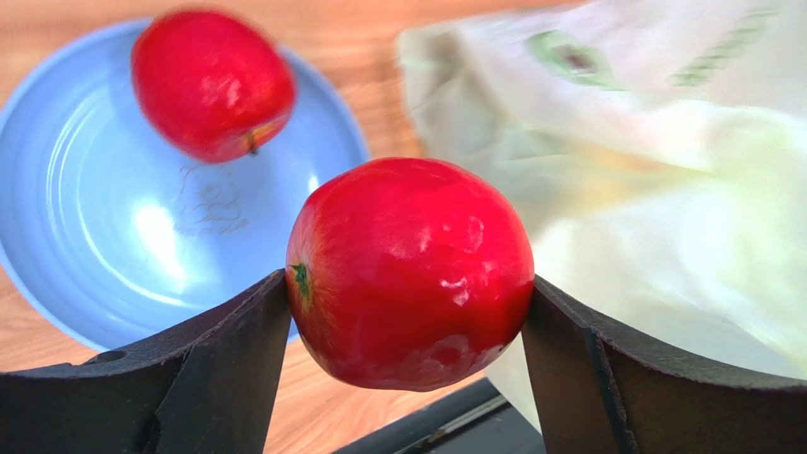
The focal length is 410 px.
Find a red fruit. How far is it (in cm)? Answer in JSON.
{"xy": [410, 272], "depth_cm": 10.3}
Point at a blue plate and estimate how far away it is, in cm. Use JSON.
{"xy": [144, 232], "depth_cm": 24.1}
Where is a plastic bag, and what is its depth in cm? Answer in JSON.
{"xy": [618, 106], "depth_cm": 20.1}
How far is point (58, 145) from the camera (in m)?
0.22
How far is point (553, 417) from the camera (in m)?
0.11
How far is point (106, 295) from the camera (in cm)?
23.2
